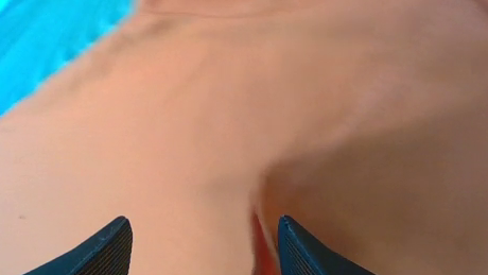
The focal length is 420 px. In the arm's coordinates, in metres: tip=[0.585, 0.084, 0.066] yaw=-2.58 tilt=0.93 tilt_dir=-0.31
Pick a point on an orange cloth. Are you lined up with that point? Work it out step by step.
Orange cloth: pixel (324, 72)
Spot straight below the gripper: (271, 198)
Error right in the picture ≈ 0.023 m
Error up in the picture ≈ 0.053 m
Picture right, in the arm's axes = (cos(yaw), sin(yaw)) = (cos(-2.58), sin(-2.58)) = (-0.846, -0.533)
Picture up, in the arm's axes = (-sin(yaw), cos(yaw)) = (0.533, -0.846)
Move = error right · picture right + error up · picture up = 0.023 · (-0.846, -0.533) + 0.053 · (0.533, -0.846) = (0.009, -0.057) m
New position = tip + move = (0.585, 0.084) + (0.009, -0.057) = (0.594, 0.027) m
Distance to move = √(0.009² + (-0.057)²) = 0.058 m
Lined up (within 0.02 m)? 0.058 ≥ 0.02, so no
